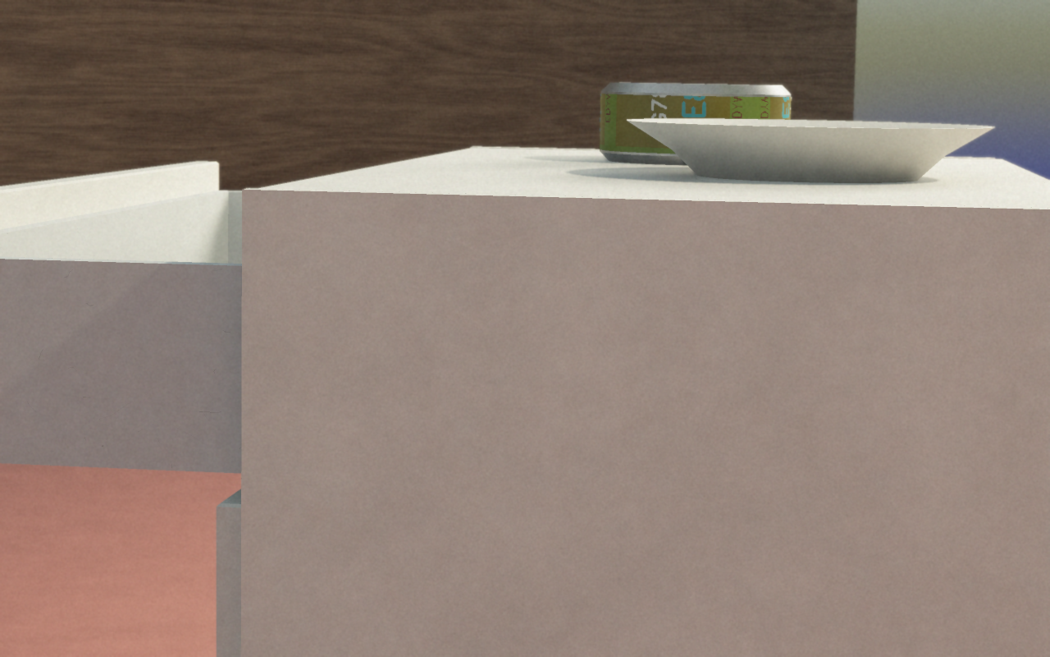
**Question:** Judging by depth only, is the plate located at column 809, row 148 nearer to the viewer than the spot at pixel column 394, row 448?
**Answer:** no

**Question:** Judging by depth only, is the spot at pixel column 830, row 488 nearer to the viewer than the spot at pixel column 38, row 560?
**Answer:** yes

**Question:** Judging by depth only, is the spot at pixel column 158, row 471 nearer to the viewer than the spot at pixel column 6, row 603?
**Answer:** no

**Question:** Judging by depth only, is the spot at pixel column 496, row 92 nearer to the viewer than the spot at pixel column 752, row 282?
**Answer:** no

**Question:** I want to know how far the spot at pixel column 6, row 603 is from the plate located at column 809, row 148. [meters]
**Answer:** 1.45

